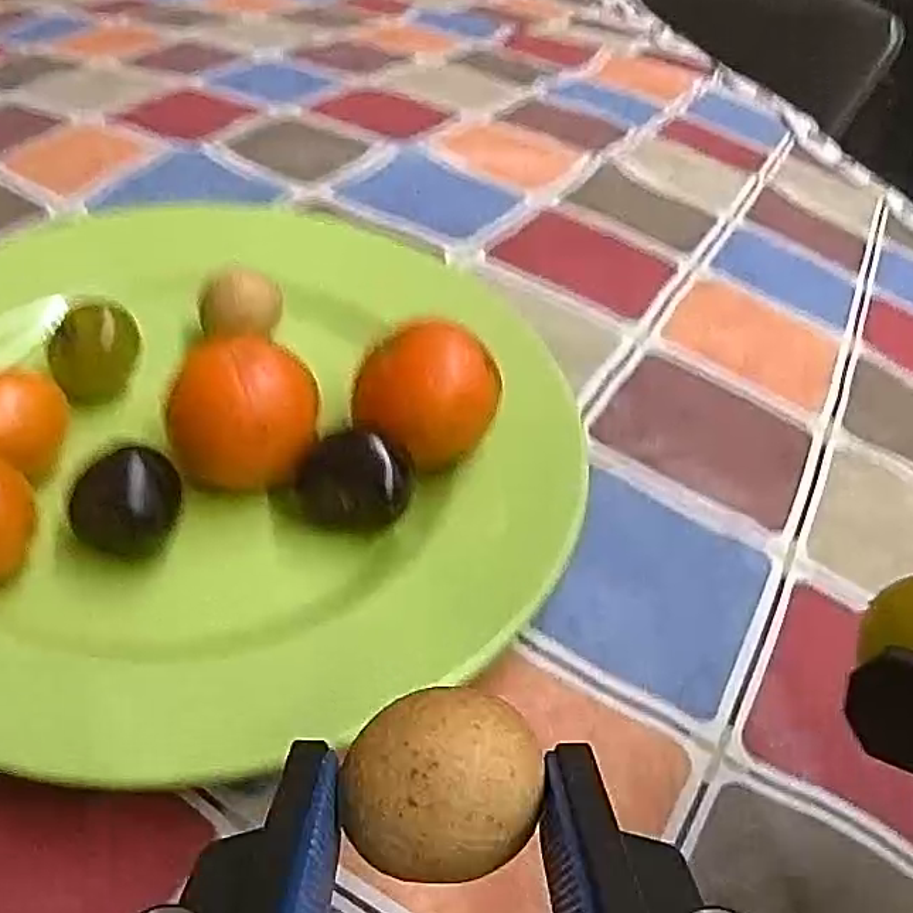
To land on the larger orange at (239, 406), should the green plate at (177, 668) move up or down on screen? up
Which way, right or left, should the green plate at (177, 668) be shifted to be centred horizontally in the image? right
Is the larger orange at (239, 406) less wide than 7 cm? Reply YES or NO. YES
